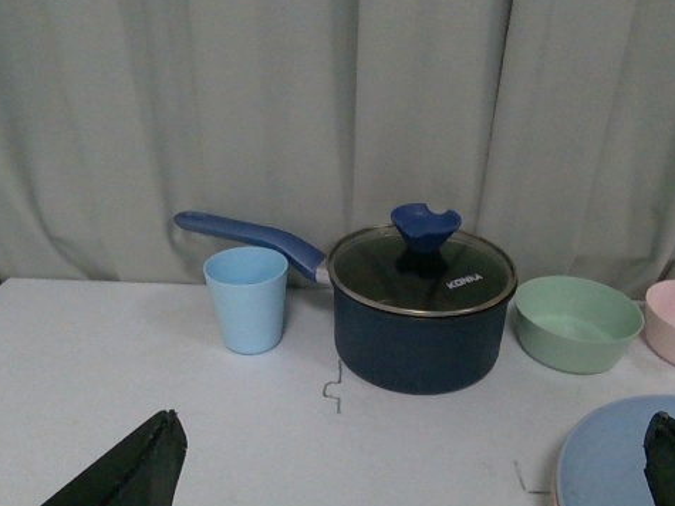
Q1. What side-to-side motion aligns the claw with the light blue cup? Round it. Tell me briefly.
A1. For the light blue cup: 11 cm to the left.

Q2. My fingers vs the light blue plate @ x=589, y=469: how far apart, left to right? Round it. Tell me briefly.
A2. From here, 16 cm to the right.

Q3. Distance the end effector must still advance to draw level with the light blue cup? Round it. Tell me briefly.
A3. 37 cm.

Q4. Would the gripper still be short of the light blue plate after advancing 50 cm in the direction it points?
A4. no

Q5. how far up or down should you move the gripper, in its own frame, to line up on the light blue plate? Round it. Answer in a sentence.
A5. Jog 24 cm down.

